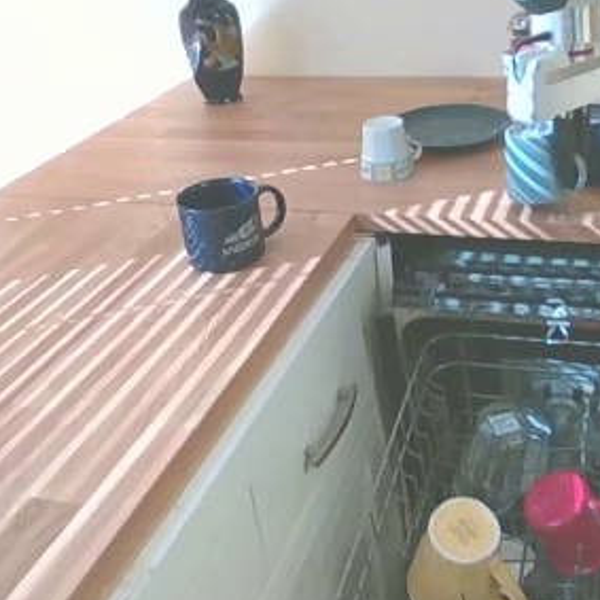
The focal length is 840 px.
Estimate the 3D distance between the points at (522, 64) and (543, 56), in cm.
2.7
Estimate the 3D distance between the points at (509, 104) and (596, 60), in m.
0.140
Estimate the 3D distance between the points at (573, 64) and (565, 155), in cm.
11.5
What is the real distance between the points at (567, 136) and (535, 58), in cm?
12.7
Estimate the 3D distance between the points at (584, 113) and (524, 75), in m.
0.124
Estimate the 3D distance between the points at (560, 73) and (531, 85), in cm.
5.8
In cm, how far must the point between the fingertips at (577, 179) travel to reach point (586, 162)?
2.5
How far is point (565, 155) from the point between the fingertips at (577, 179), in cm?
3.7
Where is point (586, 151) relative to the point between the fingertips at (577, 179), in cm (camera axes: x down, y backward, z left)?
-3.4, 1.4, -0.8
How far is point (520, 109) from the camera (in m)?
0.947
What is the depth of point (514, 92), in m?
0.949
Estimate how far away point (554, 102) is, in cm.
96.5
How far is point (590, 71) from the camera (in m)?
1.005
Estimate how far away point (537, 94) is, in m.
0.941
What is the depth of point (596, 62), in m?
1.016
